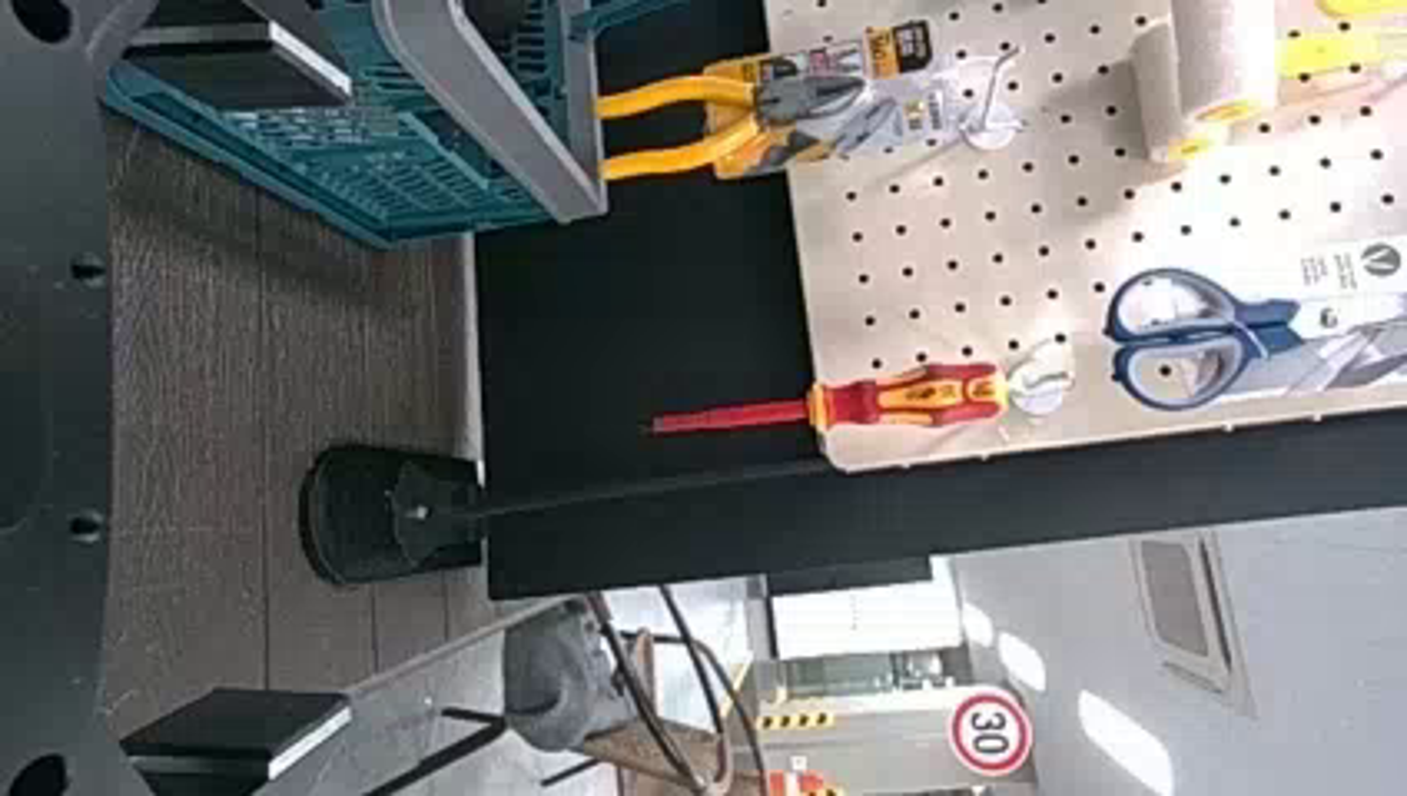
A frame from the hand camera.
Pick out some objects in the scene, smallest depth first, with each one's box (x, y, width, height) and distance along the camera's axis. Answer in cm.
1. red screwdriver: [650, 365, 359, 69]; 36.4 cm
2. blue scissors: [1105, 269, 302, 142]; 36.7 cm
3. teal plastic basket: [106, 0, 461, 249]; 38.3 cm
4. yellow pliers: [597, 73, 269, 109]; 40.8 cm
5. black stand base: [302, 444, 179, 143]; 41.2 cm
6. paint roller: [1132, 20, 96, 143]; 42.5 cm
7. white pegboard: [767, 0, 640, 471]; 47.6 cm
8. chair: [368, 587, 399, 209]; 126.1 cm
9. round speed limit sign: [949, 690, 83, 86]; 397.6 cm

